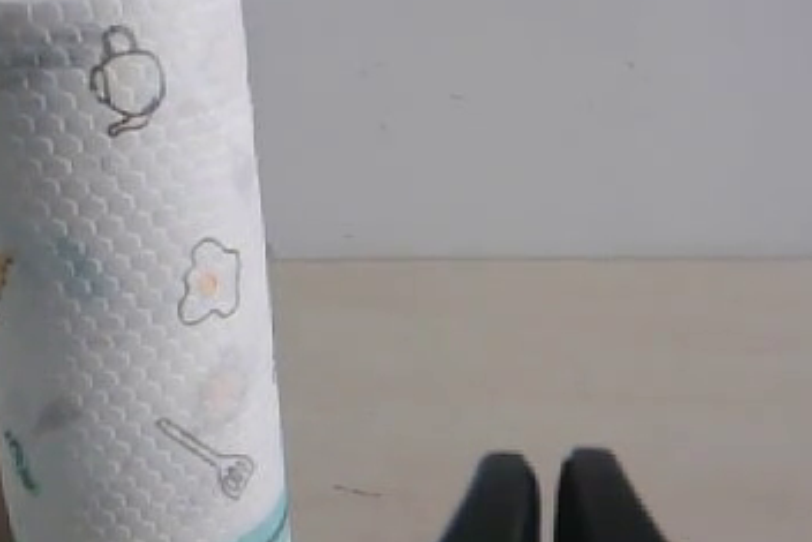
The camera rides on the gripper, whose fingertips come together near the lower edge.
Quick one: lateral offset from the jaws to the paper towel roll at <81, 70>? Report lengths in centimeters. Answer: left by 11.3
Based on the wrist camera, what up or down move of the end effector aligns it with the paper towel roll at <81, 70>? Report lengths in centimeters. Answer: up by 1.0
Is the paper towel roll at <81, 70> still farther away than 9 cm along the line the tool tip is pointing? Return a boolean. Answer: true
